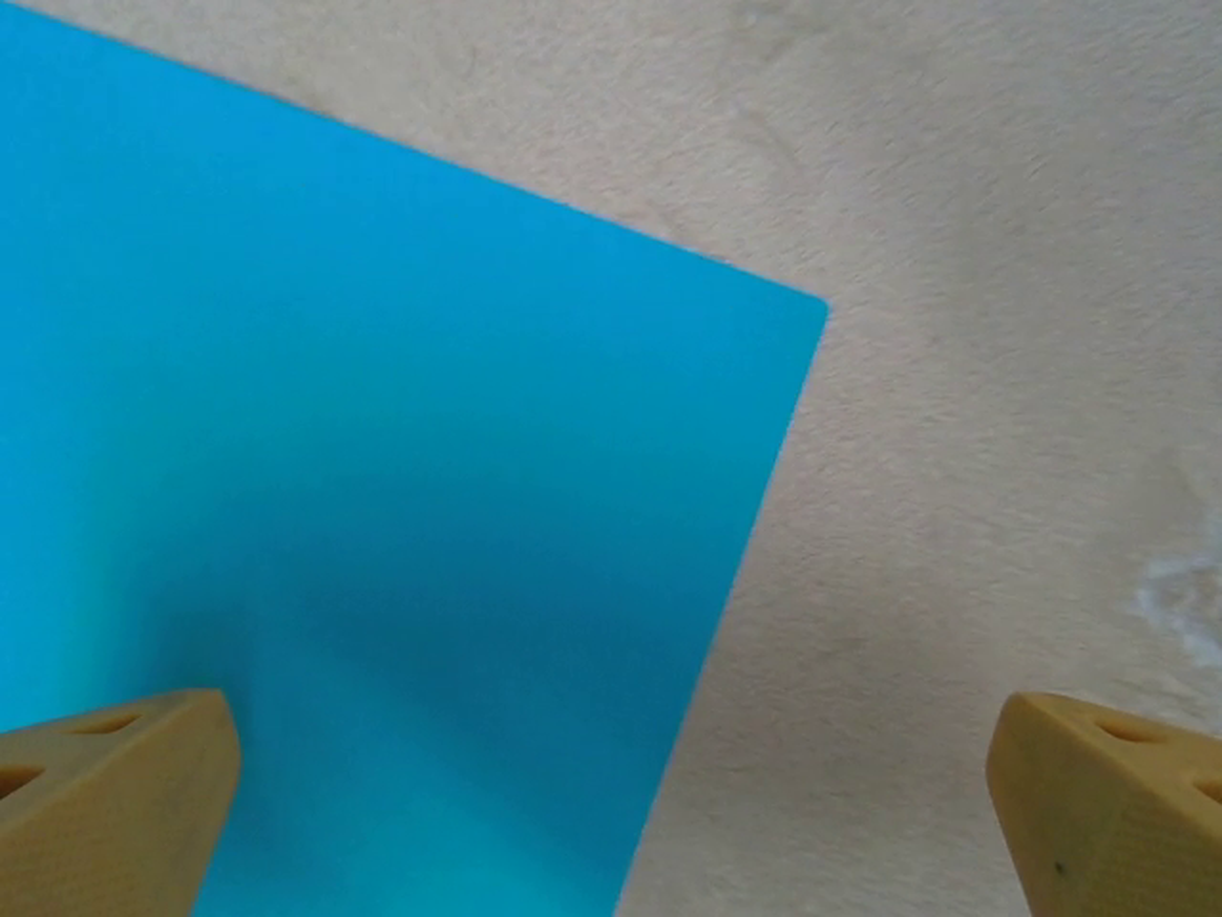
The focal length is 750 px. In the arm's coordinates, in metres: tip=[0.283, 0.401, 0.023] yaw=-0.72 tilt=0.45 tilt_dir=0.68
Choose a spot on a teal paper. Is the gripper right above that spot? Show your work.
Teal paper: pixel (388, 447)
Spot straight below the gripper: (608, 705)
Error right in the image ≈ -0.029 m
Error up in the image ≈ 0.034 m
Image right, in the arm's axes = (cos(yaw), sin(yaw)) = (cos(-0.72), sin(-0.72)) = (0.752, -0.659)
Image up, in the arm's axes = (-sin(yaw), cos(yaw)) = (0.659, 0.752)
Move = error right · image right + error up · image up = -0.029 · (0.752, -0.659) + 0.034 · (0.659, 0.752) = (0.001, 0.045) m
Target = tip + move = (0.283, 0.401) + (0.001, 0.045) = (0.284, 0.446) m
Length of the move = √(0.001² + 0.045²) = 0.045 m
Lined up (within 0.02 m)? 0.045 ≥ 0.02, so no
